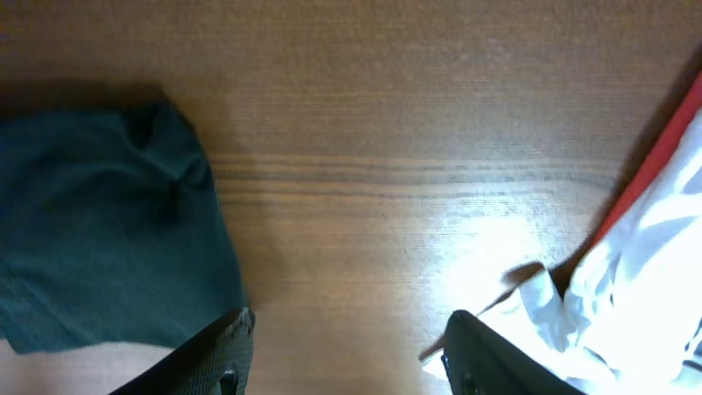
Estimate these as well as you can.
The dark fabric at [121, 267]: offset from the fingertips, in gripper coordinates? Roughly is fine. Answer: Left by 6 in, down by 3 in, forward by 5 in.
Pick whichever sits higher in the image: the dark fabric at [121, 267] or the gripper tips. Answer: The dark fabric at [121, 267].
